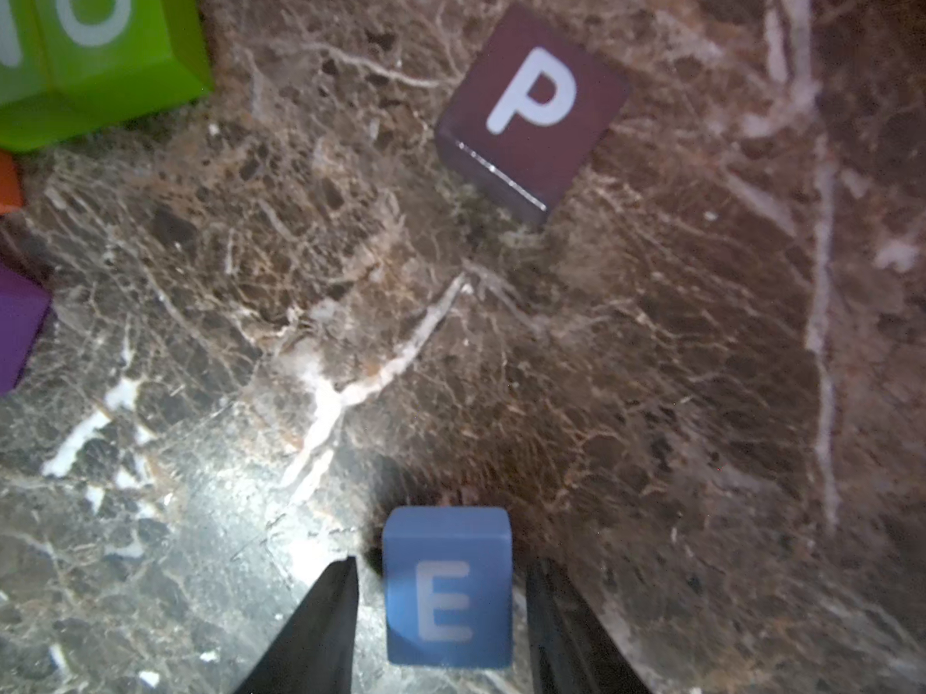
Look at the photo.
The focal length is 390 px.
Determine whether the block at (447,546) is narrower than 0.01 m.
No
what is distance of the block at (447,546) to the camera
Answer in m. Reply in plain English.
Estimated at 0.087 m.
